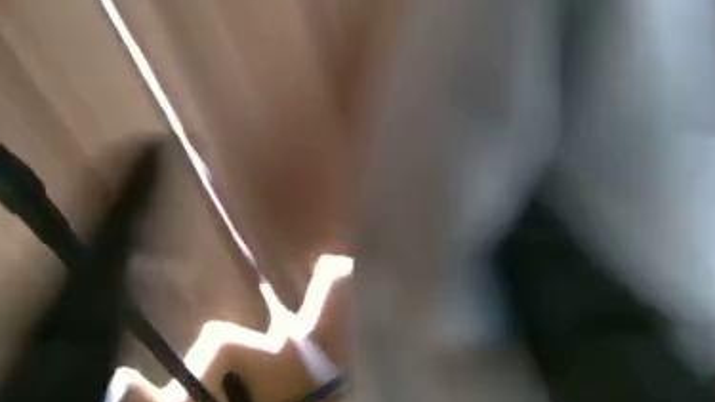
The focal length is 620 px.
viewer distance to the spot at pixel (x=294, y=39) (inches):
28.9
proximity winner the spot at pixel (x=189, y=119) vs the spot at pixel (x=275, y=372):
spot at pixel (x=189, y=119)
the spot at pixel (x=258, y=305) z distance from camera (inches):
41.8
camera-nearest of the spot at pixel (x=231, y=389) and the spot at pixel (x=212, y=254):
spot at pixel (x=212, y=254)
